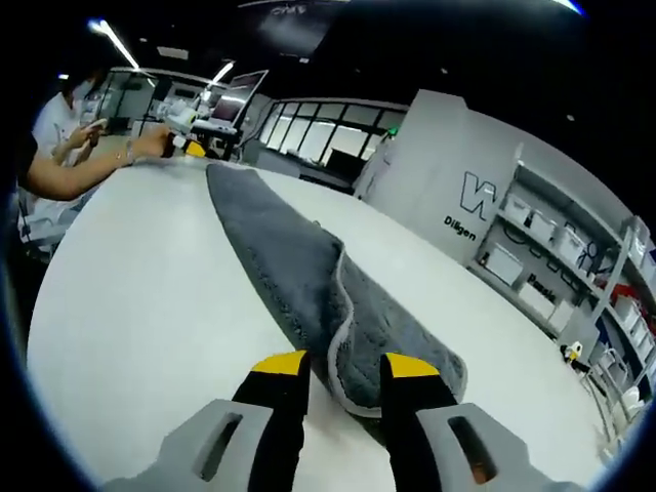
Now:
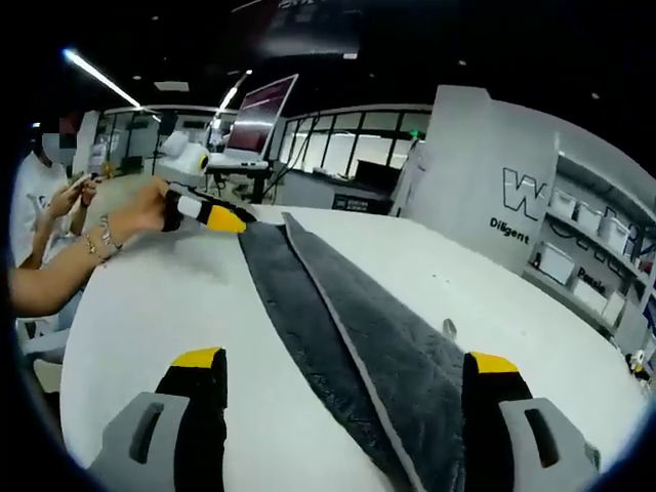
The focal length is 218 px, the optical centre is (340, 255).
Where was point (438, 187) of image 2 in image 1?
[399, 181]
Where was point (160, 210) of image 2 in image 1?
[162, 143]
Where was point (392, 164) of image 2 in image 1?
[363, 156]
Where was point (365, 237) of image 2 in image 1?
[295, 188]
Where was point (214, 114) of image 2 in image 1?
[206, 86]
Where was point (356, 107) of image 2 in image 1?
[337, 98]
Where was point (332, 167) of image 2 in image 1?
[307, 152]
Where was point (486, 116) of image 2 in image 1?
[458, 123]
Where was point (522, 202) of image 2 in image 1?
[478, 205]
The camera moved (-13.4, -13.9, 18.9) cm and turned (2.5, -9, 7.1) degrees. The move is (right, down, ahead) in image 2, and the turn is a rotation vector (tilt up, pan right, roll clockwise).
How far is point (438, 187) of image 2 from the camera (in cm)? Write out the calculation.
Same point in image 1: (399, 181)
Lens distortion: too large to triangulate
Estimated depth: about 244.8 cm
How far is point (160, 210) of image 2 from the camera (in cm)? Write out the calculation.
Same point in image 1: (162, 143)
Lens distortion: too large to triangulate
Estimated depth: about 23.3 cm
